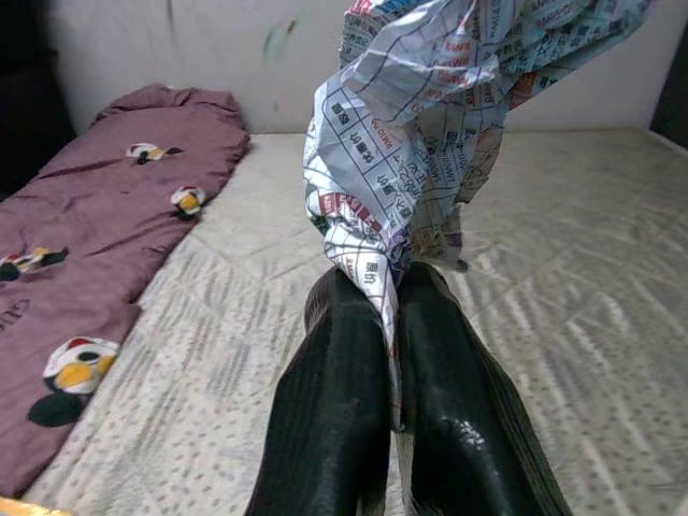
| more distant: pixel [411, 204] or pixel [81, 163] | Pixel [81, 163] |
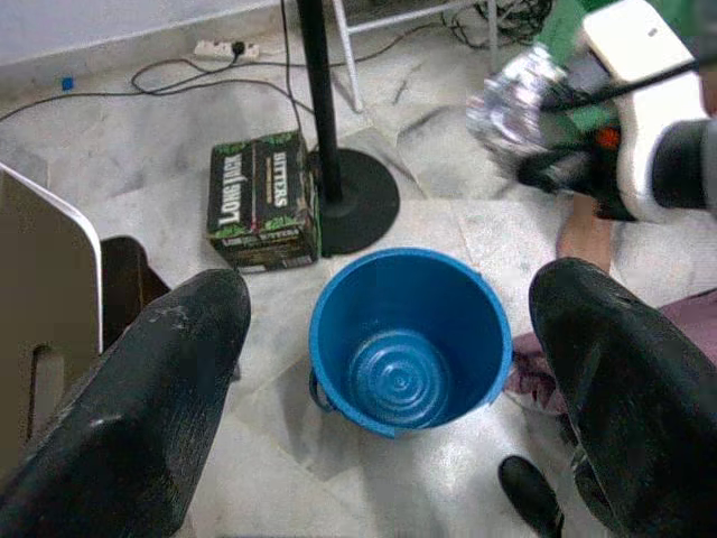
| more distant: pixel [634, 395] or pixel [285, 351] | Pixel [285, 351] |
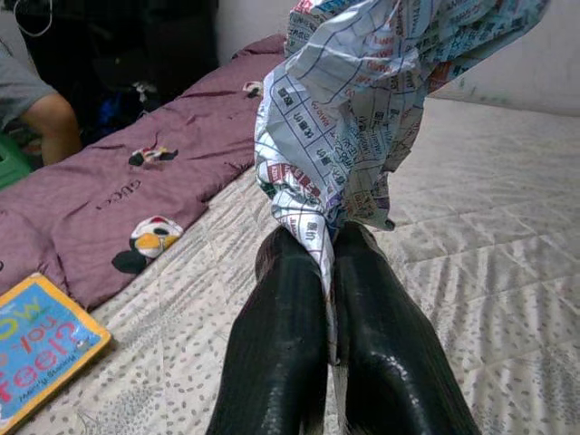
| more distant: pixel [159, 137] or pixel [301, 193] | Pixel [159, 137] |
